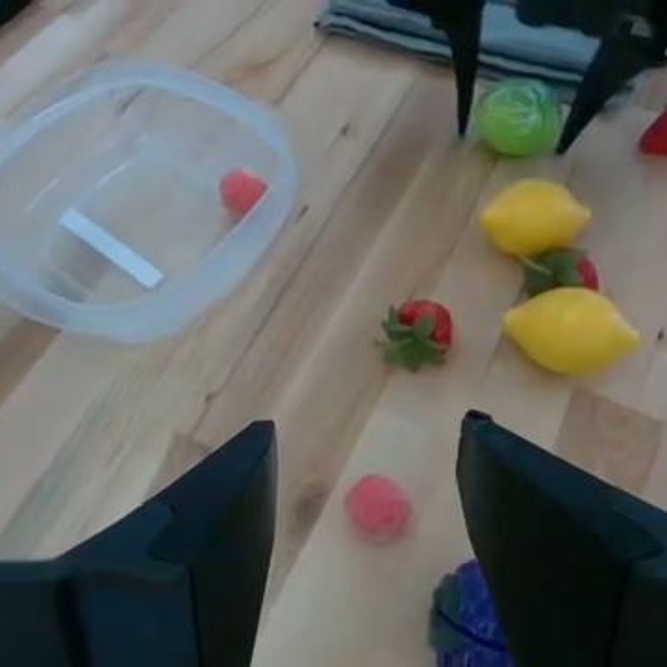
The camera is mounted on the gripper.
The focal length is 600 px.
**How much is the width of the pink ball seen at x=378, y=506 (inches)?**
Roughly 1.1 inches

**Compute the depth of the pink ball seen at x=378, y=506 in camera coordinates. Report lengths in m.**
Roughly 0.265 metres

